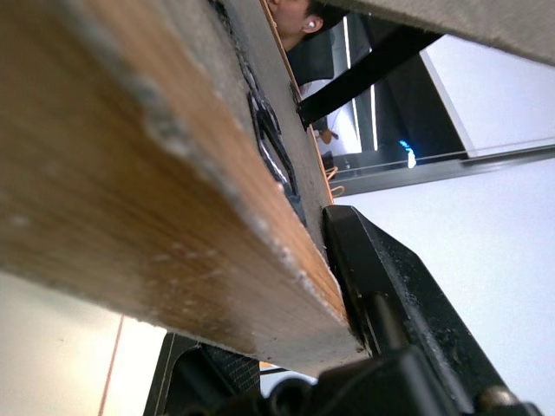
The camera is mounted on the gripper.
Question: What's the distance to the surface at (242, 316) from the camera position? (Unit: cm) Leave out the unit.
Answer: 6

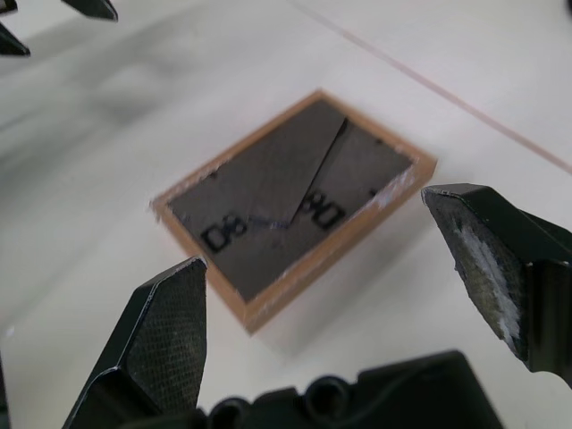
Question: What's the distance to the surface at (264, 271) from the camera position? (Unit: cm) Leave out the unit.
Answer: 20

